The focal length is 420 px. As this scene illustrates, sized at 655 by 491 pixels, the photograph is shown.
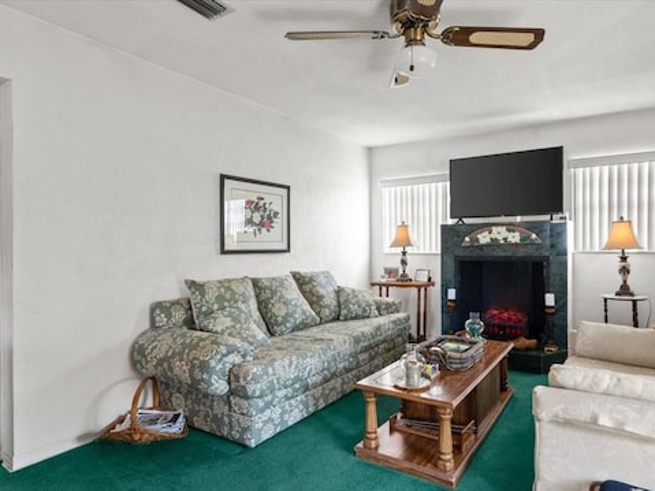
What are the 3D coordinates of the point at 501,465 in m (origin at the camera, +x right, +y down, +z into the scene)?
(0.97, 1.22, 2.29)

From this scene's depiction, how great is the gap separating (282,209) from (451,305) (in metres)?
2.14

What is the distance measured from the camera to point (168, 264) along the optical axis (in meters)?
3.32

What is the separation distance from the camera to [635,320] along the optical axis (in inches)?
148

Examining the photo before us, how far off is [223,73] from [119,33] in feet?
2.53

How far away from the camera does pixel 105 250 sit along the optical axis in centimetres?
293

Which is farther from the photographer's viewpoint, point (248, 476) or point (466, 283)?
point (466, 283)

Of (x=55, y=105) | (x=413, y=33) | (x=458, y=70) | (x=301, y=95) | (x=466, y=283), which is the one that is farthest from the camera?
(x=466, y=283)

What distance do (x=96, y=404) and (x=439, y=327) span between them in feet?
12.2

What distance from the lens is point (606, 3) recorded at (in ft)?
7.37

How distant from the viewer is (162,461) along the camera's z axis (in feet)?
8.24

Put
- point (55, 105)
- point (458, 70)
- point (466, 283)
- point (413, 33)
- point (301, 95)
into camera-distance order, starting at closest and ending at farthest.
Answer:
point (413, 33) < point (55, 105) < point (458, 70) < point (301, 95) < point (466, 283)

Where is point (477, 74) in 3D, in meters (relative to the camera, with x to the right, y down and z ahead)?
(1.18, -1.34, 3.25)

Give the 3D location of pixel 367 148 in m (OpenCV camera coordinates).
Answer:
(0.55, -1.32, 5.76)

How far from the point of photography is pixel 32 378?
258 cm

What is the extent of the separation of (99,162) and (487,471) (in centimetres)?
302

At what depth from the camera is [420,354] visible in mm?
2775

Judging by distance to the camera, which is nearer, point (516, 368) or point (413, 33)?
point (413, 33)

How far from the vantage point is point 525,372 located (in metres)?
3.94

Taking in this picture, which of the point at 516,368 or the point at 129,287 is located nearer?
the point at 129,287

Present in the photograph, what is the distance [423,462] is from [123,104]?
2.98 meters

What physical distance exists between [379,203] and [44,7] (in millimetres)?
4059

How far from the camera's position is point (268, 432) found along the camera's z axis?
2.70 m
